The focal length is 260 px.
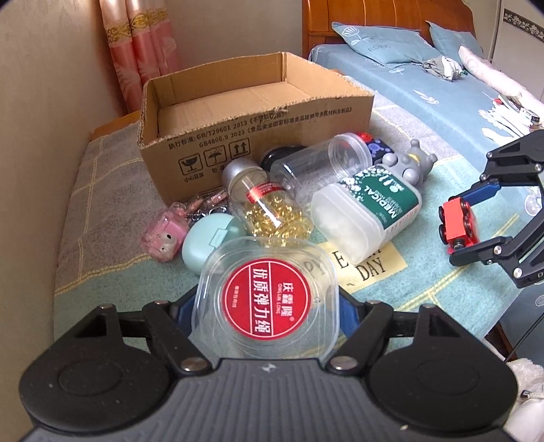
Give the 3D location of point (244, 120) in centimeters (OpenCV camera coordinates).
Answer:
(-2.4, -8.9, 21.1)

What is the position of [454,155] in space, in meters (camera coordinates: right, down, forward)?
(0.272, -0.099, 0.301)

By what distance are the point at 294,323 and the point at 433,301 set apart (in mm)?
139

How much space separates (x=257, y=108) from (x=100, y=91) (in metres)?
0.45

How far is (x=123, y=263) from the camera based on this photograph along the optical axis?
208mm

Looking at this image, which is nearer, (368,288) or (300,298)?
(300,298)

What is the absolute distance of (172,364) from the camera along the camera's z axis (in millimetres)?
57

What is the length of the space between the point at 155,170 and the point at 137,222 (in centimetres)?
6.5

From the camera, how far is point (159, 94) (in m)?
0.36

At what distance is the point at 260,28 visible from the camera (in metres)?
1.12

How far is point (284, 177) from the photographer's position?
214mm

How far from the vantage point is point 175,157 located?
208 millimetres

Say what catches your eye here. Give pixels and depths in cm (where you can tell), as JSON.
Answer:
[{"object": "red round label", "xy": [267, 300], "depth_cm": 12.1}, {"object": "open cardboard box", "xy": [251, 118], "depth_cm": 21.3}, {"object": "pink keychain toy", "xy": [165, 235], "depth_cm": 19.8}, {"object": "clear jar", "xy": [320, 163]}, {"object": "medical cotton swab tub", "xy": [366, 211], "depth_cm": 18.2}, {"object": "mint case", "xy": [210, 242]}]

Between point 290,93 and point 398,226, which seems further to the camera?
point 290,93

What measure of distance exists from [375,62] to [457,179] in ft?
3.17

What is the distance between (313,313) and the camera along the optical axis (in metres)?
0.12

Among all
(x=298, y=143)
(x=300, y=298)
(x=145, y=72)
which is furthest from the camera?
(x=145, y=72)

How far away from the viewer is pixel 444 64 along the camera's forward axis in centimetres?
82.3
